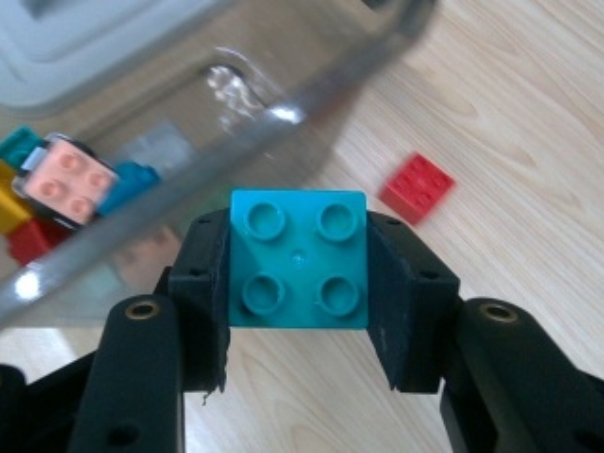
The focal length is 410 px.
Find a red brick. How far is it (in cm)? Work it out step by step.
Pixel: (416, 185)
Edges: (395, 172), (437, 207)
Span in the image = sqrt((437 - 395)^2 + (207 - 172)^2) = 55 px
Actual span ≈ 3.2 cm
Distance = focal length * actual span / span in the image = 410 * 3.2 / 55 = 23.9 cm
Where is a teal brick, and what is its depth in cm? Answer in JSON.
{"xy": [299, 257], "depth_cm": 9.7}
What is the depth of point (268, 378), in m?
0.227
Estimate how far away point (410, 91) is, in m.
0.289
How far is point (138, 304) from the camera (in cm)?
7.3
